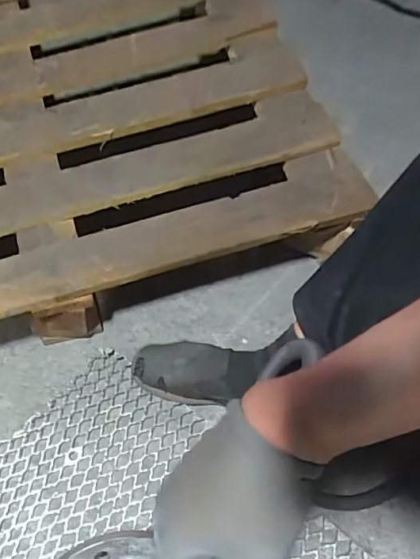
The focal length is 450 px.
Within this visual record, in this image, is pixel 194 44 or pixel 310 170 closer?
pixel 310 170

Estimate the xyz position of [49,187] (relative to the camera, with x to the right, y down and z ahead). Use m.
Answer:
(-0.259, -0.139, 0.728)

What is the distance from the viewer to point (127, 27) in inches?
47.22

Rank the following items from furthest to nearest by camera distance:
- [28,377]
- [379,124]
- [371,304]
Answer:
1. [379,124]
2. [28,377]
3. [371,304]

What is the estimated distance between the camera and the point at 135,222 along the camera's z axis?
2.326ft

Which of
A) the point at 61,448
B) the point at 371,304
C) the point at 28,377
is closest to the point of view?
the point at 371,304

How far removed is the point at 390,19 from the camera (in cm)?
134.1

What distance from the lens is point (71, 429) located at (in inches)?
24.83

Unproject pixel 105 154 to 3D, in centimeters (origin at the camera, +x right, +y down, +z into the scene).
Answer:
(-18.5, -20.0, 81.2)

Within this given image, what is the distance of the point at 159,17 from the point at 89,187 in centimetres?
60.6

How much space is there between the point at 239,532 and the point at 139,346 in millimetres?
507

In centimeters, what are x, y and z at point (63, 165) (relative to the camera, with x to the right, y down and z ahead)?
(-25.4, -18.4, 78.7)

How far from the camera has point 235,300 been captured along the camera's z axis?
0.810 meters

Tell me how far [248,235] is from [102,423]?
0.358 metres

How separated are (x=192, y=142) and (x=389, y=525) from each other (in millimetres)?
669

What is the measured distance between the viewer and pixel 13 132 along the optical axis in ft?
2.680

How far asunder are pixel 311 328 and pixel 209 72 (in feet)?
1.934

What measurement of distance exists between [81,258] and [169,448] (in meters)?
0.309

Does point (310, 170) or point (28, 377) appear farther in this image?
point (310, 170)

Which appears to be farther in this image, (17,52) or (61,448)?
(17,52)

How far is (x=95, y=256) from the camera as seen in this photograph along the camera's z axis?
66.4cm

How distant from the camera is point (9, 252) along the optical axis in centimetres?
66.7

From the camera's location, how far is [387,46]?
127.9cm
